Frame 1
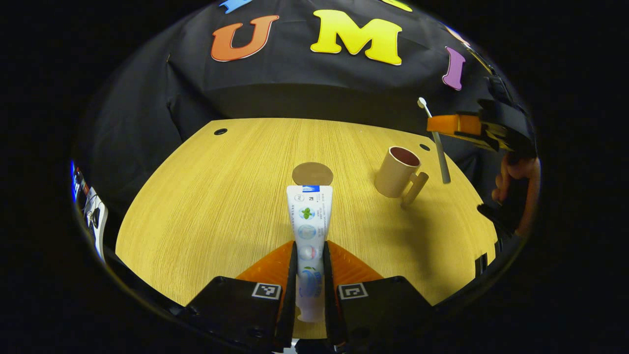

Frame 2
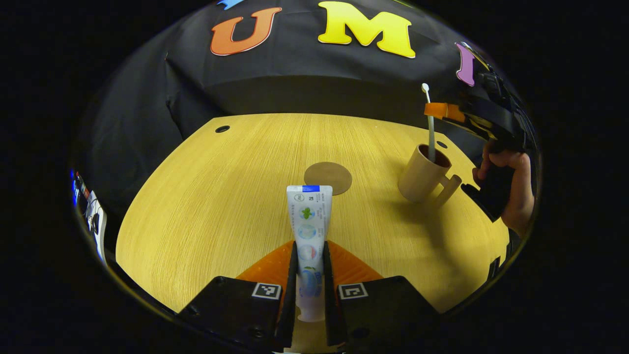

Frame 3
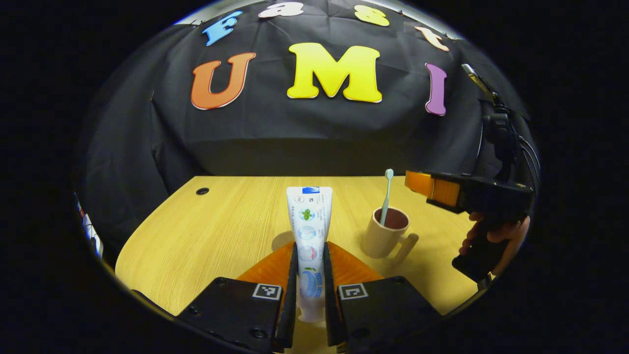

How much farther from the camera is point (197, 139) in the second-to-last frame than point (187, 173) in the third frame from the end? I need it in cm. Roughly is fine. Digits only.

7

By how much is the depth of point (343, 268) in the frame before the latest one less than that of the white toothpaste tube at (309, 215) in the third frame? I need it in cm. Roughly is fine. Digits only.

3

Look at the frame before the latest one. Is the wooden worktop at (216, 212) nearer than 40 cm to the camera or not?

yes

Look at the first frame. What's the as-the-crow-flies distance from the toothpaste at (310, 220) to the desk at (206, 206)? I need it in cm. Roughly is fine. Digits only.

24

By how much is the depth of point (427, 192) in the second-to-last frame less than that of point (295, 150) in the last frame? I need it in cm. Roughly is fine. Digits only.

31

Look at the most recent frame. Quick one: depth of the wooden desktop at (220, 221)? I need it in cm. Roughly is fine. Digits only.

33

